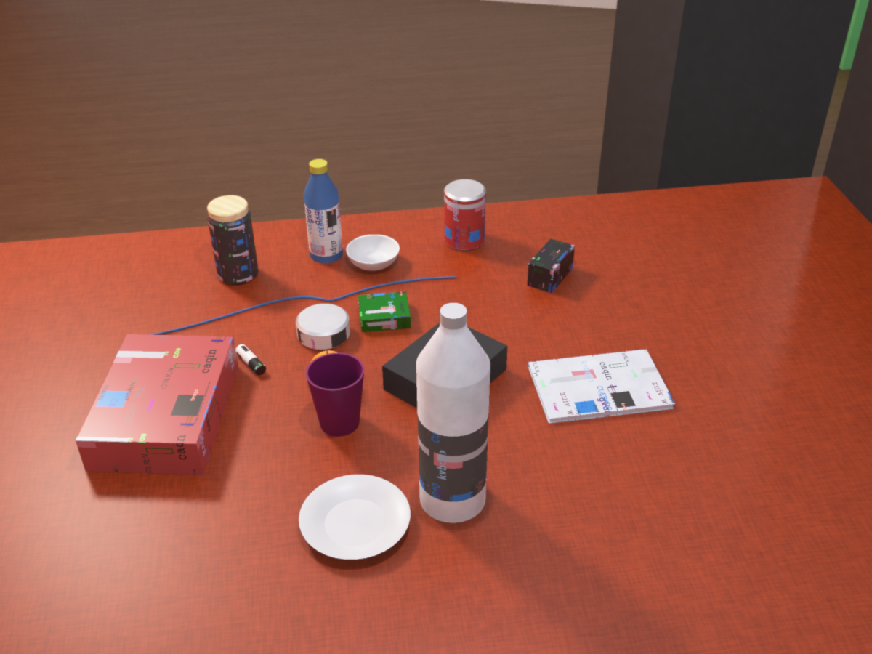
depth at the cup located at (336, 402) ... 1.35 meters
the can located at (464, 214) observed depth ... 1.73 meters
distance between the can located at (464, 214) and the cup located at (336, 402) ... 0.52 meters
